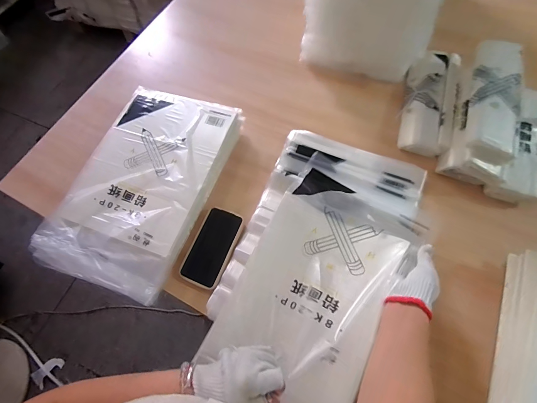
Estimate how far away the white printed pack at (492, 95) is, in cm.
62.0
